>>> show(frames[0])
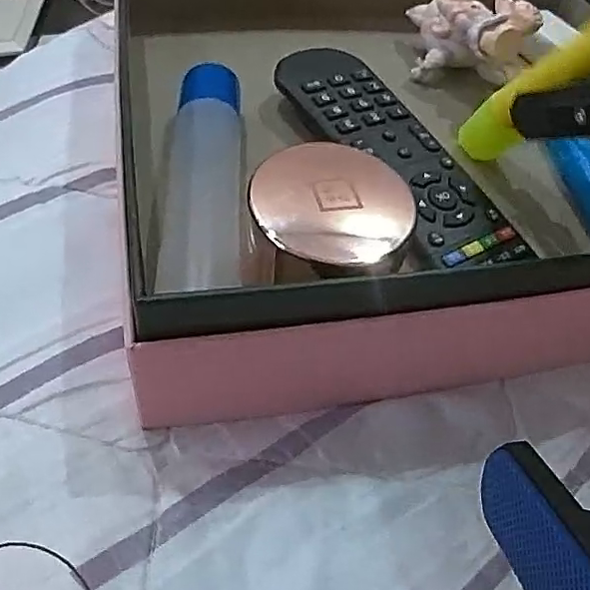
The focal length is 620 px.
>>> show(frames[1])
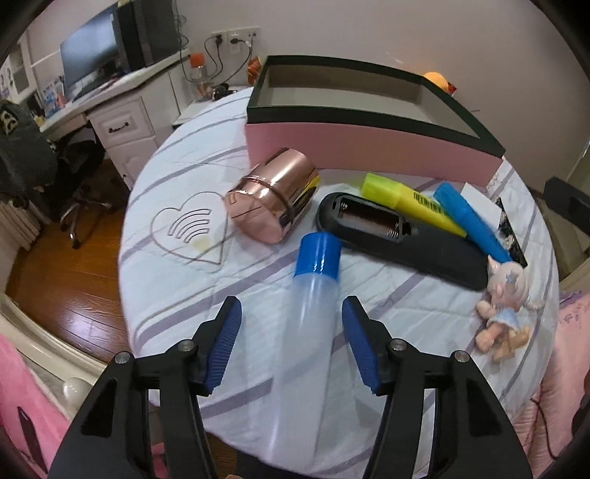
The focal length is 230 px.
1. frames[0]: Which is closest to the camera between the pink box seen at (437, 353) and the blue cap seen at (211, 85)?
The pink box.
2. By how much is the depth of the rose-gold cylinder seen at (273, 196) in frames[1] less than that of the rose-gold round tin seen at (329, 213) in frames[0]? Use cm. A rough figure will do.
3 cm.
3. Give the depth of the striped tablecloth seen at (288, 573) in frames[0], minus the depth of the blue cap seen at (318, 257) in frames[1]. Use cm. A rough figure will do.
3 cm.
